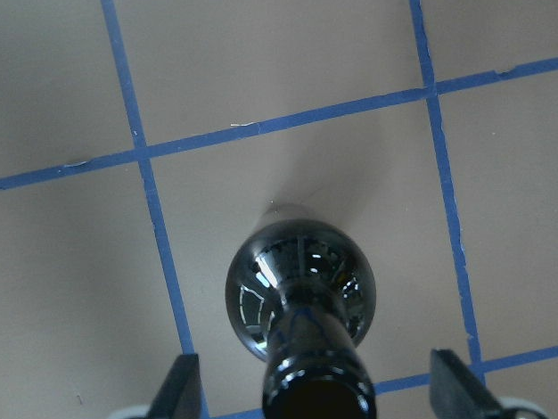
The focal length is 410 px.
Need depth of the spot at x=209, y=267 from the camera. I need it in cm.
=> 34.8 centimeters
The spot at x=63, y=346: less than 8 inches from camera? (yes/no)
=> no
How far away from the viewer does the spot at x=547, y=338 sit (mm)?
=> 350 millimeters
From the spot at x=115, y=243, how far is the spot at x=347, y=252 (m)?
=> 0.231 meters
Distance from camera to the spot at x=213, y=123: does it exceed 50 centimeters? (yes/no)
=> no
